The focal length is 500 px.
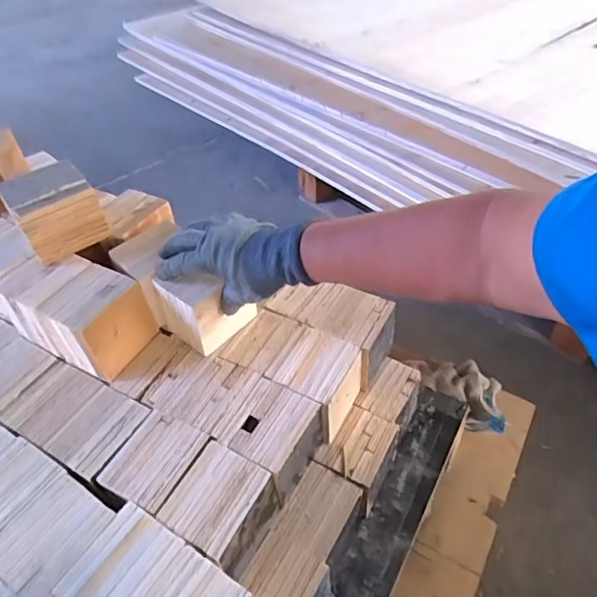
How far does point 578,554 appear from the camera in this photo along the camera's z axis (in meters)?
0.836

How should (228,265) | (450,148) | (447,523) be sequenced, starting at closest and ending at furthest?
(228,265) < (447,523) < (450,148)

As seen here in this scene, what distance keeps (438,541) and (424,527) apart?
24 mm

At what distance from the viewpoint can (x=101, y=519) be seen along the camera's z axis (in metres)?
0.505

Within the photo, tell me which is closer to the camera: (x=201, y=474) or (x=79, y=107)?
(x=201, y=474)

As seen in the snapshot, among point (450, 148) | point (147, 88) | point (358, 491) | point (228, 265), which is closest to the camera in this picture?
point (228, 265)

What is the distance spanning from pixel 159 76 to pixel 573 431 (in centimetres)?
165.2

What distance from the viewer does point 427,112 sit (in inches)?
39.03

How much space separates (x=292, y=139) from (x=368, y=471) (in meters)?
0.961

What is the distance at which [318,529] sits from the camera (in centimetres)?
57.1

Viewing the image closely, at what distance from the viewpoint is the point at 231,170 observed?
1.605 m

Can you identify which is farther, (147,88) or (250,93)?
(147,88)

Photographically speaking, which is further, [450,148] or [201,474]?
[450,148]

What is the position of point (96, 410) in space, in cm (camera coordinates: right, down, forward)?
(-22.8, 12.5, 59.2)

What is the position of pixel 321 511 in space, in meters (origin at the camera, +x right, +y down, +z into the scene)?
(0.027, 0.238, 0.584)

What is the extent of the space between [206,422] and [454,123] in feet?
2.423

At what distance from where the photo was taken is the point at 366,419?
0.658m

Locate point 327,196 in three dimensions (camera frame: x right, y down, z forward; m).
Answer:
(0.085, -0.301, 1.442)

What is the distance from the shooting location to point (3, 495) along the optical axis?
20.85 inches

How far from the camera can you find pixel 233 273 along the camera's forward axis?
533mm

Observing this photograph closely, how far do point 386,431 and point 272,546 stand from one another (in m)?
0.189

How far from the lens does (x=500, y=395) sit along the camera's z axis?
82.2 cm

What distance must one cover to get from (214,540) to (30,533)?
0.568 feet
